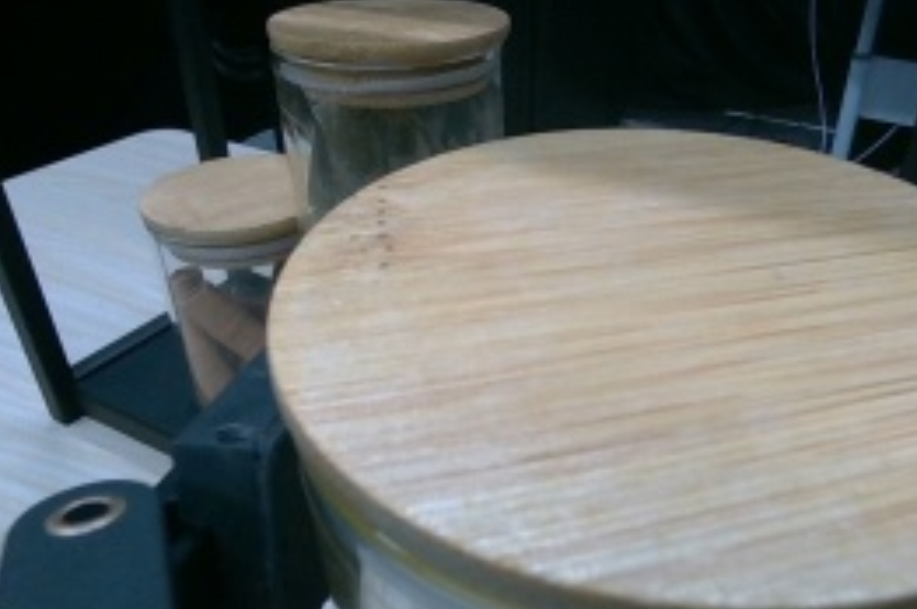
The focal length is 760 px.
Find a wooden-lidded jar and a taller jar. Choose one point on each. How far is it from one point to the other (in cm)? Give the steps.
Wooden-lidded jar: pixel (701, 404), depth ~ 6.7 cm
Taller jar: pixel (383, 61), depth ~ 19.1 cm
Gap in the image plane ~ 8.9 cm
Depth gap = 19.1 - 6.7 = 12.4 cm
Straight-line distance = sqrt(gap in the image plane**2 + depth gap**2) = sqrt(8.9**2 + 12.4**2) = 15.3 cm
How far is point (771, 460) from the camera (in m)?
0.062
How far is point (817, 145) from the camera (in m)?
2.057
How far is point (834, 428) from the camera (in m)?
0.065
